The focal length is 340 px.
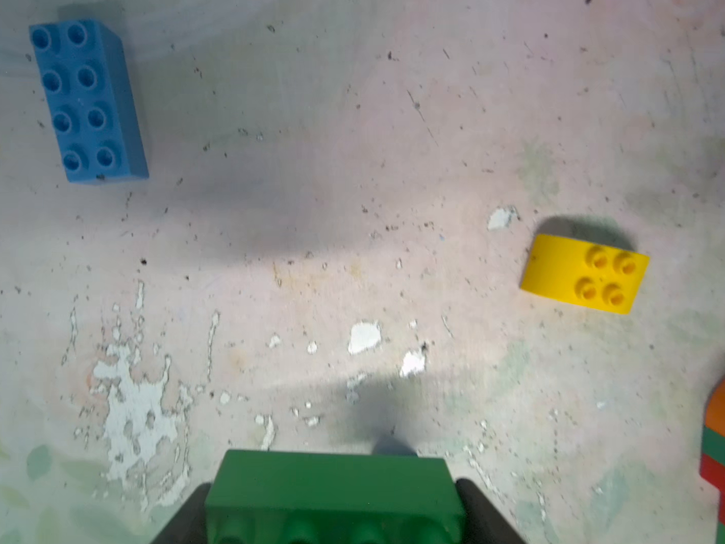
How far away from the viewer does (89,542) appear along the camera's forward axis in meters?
0.214

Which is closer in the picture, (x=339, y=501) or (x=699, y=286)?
(x=339, y=501)

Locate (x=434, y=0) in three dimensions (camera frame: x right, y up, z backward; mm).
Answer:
(35, 127, -184)

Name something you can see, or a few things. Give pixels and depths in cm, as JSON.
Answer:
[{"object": "loose blue brick", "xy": [88, 100], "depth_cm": 15.8}, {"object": "green lego brick", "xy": [332, 494], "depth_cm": 7.5}]

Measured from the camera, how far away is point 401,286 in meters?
0.206

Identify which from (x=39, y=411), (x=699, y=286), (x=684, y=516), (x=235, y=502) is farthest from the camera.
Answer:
(x=684, y=516)

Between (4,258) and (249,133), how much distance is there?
15.5cm

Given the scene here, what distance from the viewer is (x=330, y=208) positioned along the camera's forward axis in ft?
0.639

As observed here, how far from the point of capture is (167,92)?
17.7cm

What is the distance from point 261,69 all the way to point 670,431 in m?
0.330

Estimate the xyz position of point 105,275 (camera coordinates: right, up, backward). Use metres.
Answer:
(-0.149, -0.002, -0.187)

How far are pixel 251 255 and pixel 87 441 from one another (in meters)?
0.158

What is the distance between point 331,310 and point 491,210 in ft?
0.350

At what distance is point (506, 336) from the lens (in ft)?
0.718

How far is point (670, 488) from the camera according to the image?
9.85 inches

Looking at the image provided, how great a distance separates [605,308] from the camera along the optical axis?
202 mm

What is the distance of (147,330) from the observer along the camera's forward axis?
195mm
